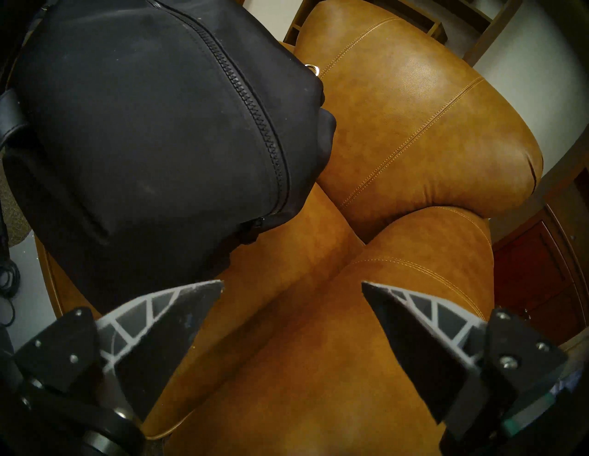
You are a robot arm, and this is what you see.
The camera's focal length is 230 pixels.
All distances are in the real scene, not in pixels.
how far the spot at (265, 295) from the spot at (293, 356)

11.8 cm.

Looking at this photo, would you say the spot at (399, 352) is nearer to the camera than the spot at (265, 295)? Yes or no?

Yes.

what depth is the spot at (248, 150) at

12.5 cm.

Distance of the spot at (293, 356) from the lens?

19.6 cm.

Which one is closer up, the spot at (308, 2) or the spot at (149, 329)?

The spot at (149, 329).

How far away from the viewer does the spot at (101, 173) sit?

8.4 cm.

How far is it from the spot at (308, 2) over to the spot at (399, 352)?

190.8 cm.

